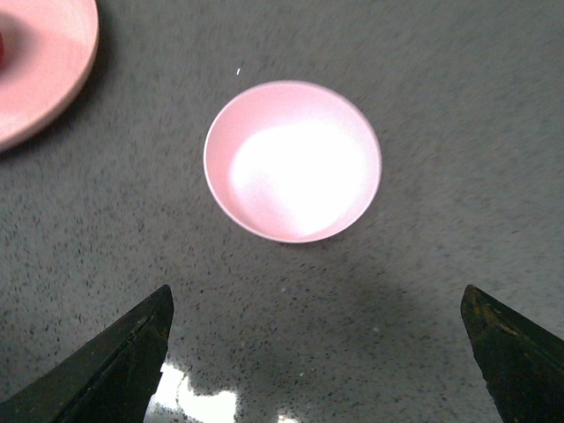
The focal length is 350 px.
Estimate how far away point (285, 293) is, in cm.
25.6
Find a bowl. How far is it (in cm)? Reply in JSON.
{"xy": [293, 161], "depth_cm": 29.0}
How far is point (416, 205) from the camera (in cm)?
28.8
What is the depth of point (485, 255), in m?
0.279
